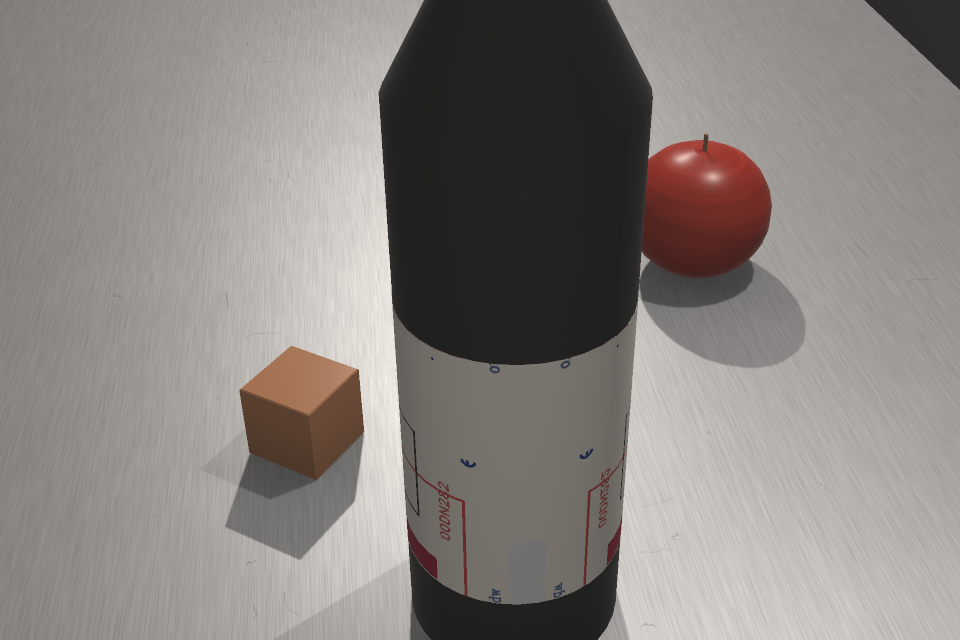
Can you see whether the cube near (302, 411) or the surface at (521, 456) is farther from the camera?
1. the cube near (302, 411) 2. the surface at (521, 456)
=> 1.
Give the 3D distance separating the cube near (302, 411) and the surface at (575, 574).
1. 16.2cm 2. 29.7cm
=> 1.
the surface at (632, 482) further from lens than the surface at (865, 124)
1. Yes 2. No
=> 2.
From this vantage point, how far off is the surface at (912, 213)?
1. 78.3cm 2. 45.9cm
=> 1.
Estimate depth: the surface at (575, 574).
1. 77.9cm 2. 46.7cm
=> 2.
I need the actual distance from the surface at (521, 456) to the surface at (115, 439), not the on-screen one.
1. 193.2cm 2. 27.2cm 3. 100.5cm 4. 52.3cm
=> 2.
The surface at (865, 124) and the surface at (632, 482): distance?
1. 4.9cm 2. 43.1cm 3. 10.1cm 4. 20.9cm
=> 2.
